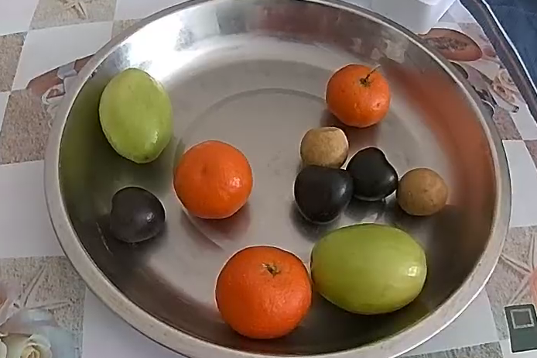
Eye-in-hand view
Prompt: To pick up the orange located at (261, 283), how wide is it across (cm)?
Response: About 3.9 cm

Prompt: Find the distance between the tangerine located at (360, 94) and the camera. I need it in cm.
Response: About 24.0 cm

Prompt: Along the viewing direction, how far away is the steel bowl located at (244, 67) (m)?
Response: About 0.284 m

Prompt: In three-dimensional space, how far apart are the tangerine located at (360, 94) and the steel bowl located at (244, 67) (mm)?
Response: About 80 mm

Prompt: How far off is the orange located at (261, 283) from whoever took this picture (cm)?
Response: About 18.4 cm

